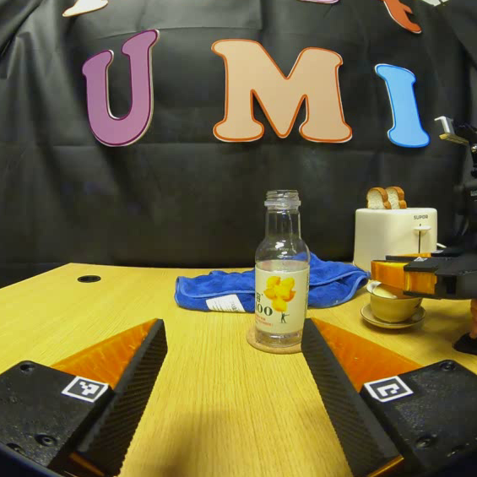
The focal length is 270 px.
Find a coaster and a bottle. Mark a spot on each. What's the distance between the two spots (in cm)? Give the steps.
Coaster: at (293, 348), depth ≈ 26.7 cm
Bottle: at (282, 255), depth ≈ 26.6 cm
Gap across the image ≈ 13.1 cm
Depth gap = 26.7 - 26.6 = 0.1 cm
Total distance = √(gap across the image² + depth gap²) = √(13.1² + 0.1²) = 13.1 cm
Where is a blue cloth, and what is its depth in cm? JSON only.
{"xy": [338, 279], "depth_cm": 43.4}
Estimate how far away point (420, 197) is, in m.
0.625
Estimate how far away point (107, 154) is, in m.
0.603
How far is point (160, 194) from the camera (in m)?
0.621
